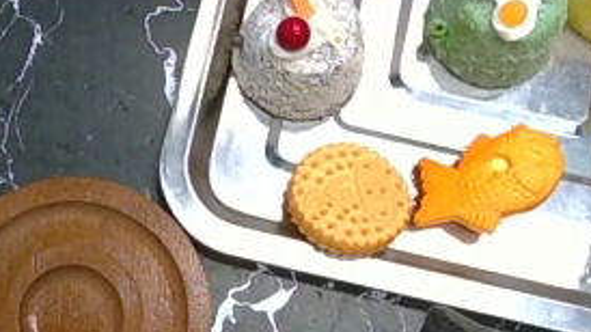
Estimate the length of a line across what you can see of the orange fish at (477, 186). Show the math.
Physical span: about 6.1 cm
Opposite edges: (416, 212), (562, 152)
Apparent span = sqrt((562 - 416)^2 + (212 - 152)^2) = 158 px
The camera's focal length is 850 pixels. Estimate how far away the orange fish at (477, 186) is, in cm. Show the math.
Distance = focal length * physical span / apparent span = 850 * 6.1 / 158 = 32.8 cm
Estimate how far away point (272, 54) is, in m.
0.33
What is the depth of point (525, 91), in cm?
35.8
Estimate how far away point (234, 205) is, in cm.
34.6
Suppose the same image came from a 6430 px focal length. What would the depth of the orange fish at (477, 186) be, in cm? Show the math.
Distance = focal length * physical span / apparent span = 6430 * 6.1 / 158 = 248.2 cm
